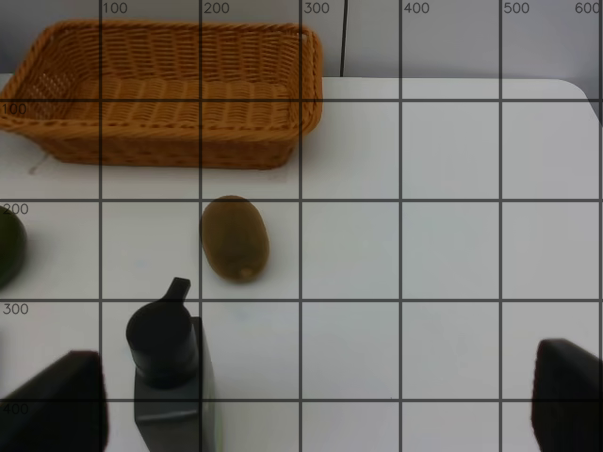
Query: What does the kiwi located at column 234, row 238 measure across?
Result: 2.1 in or so.
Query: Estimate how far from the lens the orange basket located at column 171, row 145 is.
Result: Estimated at 20.6 in.
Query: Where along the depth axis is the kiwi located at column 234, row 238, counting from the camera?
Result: Close to 17.5 in.
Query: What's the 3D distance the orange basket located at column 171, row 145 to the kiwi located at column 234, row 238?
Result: Roughly 5.2 in in a straight line.
